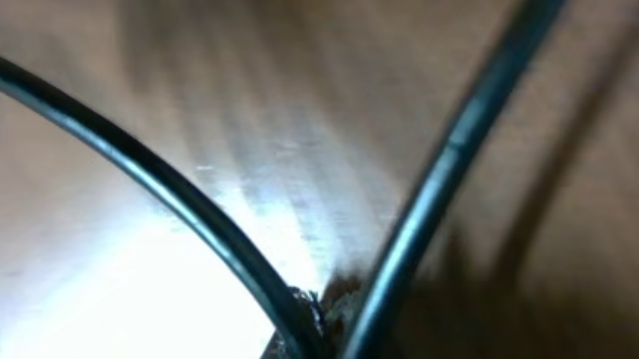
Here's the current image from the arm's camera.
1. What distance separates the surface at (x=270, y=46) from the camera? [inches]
approx. 4.1 in
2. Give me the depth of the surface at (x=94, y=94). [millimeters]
approx. 117 mm
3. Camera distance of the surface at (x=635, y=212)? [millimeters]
approx. 86 mm
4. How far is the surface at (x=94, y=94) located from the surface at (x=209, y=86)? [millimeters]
approx. 32 mm
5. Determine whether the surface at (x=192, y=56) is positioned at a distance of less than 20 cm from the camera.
yes
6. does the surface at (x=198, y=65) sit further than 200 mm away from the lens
no
